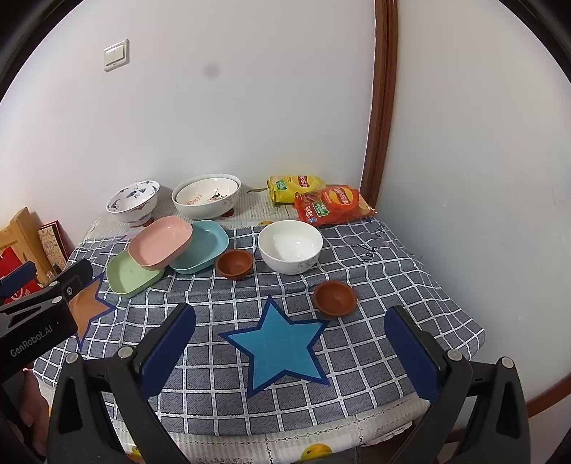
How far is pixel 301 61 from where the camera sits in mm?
511

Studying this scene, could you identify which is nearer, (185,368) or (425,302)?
(185,368)

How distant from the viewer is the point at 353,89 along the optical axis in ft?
1.904

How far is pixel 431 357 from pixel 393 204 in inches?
27.59

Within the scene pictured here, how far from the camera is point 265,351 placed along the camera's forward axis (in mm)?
298

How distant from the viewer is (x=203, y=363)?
0.897ft

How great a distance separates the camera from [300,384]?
0.840ft

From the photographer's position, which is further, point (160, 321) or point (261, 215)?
point (261, 215)

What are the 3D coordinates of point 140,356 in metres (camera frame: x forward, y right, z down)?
(0.060, -0.055, 0.046)

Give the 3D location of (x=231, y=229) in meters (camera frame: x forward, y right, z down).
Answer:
(0.527, -0.131, -0.007)

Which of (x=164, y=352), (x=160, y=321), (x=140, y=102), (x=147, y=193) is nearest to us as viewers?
(x=164, y=352)

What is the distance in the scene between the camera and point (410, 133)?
52.5cm

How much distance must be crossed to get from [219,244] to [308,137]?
0.433 metres

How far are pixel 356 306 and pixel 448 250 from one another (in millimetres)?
313

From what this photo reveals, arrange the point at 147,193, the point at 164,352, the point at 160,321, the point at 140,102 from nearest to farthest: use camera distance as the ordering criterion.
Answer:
1. the point at 164,352
2. the point at 160,321
3. the point at 140,102
4. the point at 147,193

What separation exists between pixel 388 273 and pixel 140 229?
2.122ft

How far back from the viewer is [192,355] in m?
0.282

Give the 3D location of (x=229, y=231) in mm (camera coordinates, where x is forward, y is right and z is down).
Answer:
(523, -134, -2)

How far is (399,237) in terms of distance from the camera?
66.3cm

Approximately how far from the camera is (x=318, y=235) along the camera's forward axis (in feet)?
1.432

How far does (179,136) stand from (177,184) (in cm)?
15.9

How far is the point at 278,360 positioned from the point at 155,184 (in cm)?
59.9

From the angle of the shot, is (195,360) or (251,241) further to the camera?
(251,241)
